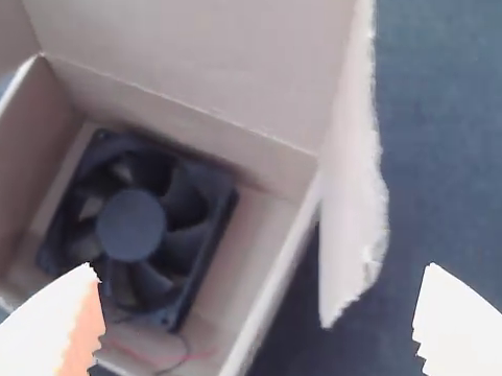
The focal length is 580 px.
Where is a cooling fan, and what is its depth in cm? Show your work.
Location: (143, 213)
Endpoints: (105, 299), (169, 152)
Span in pixels = √((169 − 105)² + (299 − 152)²) = 160 px
True span ≈ 9.4 cm
Distance from the camera = focal length × true span ÷ span in pixels = 580 × 9.4 ÷ 160 = 34.1 cm
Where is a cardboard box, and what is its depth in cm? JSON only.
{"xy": [219, 43], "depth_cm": 22.4}
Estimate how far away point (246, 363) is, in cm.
27.6
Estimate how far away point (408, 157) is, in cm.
35.3
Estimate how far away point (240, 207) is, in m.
0.35
